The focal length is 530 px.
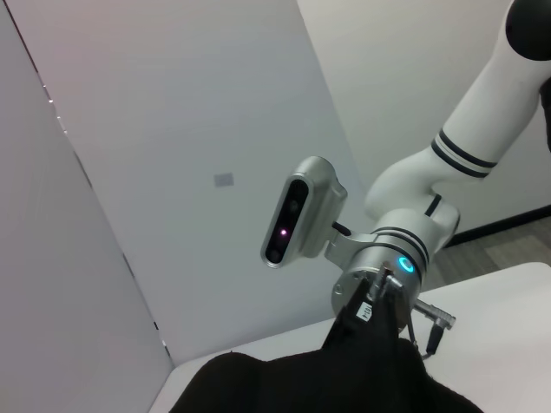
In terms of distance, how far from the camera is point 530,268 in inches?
29.33

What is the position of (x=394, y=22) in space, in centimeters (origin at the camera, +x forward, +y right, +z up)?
(228.6, 50.7, 78.5)

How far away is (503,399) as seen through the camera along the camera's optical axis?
52.1 cm

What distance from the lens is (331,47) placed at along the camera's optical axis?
233.0 centimetres

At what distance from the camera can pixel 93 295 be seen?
74.9cm

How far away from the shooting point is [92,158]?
0.833m

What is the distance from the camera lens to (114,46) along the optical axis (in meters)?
0.793

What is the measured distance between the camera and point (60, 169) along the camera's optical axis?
775 millimetres

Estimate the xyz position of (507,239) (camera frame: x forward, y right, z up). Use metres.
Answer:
(2.649, 1.145, -0.161)

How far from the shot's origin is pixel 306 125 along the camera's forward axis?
80.2 cm

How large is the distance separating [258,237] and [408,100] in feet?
5.668

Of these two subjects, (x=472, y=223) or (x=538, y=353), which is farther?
(x=472, y=223)

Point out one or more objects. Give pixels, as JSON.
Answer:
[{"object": "black fabric", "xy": [302, 390]}]

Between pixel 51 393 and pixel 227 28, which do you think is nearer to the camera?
pixel 51 393

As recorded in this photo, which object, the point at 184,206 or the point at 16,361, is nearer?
the point at 16,361

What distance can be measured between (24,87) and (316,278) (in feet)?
1.714

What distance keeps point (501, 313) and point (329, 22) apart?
188.2cm

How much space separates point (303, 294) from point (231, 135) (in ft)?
0.924
